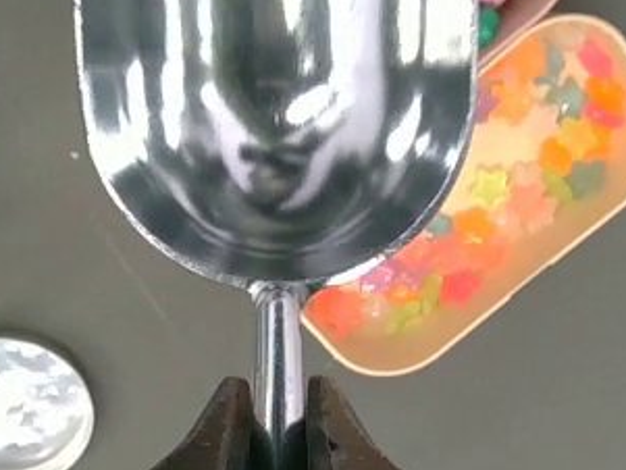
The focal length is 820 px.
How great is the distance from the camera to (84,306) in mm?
395

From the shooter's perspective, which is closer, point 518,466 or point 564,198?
point 564,198

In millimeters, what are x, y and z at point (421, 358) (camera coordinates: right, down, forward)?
(53, 61, 397)

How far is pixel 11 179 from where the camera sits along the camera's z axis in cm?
36.8

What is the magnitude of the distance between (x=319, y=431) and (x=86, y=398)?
1.035ft

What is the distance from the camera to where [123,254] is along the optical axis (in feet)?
1.282

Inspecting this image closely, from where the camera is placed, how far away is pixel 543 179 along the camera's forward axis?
1.353ft

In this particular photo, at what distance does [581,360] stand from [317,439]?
39.5cm

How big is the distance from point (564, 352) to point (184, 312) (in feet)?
0.721

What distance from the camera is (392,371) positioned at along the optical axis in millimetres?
395

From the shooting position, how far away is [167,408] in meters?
0.424

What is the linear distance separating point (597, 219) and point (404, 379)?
0.135m

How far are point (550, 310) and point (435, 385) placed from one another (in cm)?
7.6

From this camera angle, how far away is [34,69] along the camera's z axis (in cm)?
35.5

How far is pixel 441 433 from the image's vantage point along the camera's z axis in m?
0.468

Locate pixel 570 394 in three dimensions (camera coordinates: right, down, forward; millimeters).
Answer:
(153, 94, 479)

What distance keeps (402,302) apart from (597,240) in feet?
0.387

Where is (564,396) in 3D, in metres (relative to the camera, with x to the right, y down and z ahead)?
(0.149, 0.095, 0.478)

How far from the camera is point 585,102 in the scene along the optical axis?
1.323 ft
